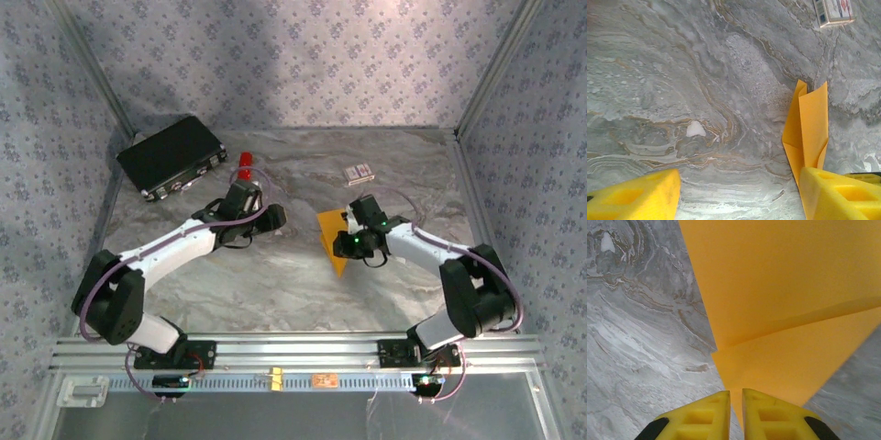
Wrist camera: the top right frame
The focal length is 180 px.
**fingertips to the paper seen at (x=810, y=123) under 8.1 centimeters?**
no

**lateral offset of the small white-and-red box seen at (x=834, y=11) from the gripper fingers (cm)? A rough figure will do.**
17 centimeters right

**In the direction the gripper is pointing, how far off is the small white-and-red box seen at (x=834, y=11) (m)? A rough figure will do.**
0.29 meters

